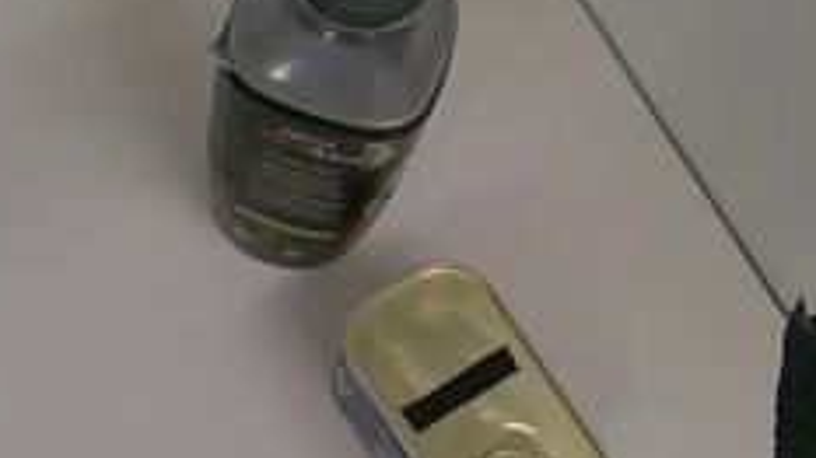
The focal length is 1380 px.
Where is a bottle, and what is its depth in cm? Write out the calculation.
Location: (337, 36)
Edge pixels: (229, 22), (424, 116)
Size in pixels = √((424 − 229)² + (116 − 22)²) = 216 px
Real size ≈ 6.3 cm
Distance from the camera = focal length × real size ÷ size in pixels = 1380 × 6.3 ÷ 216 = 40.2 cm
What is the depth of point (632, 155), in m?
0.554
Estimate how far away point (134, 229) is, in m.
0.498
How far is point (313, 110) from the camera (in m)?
0.396
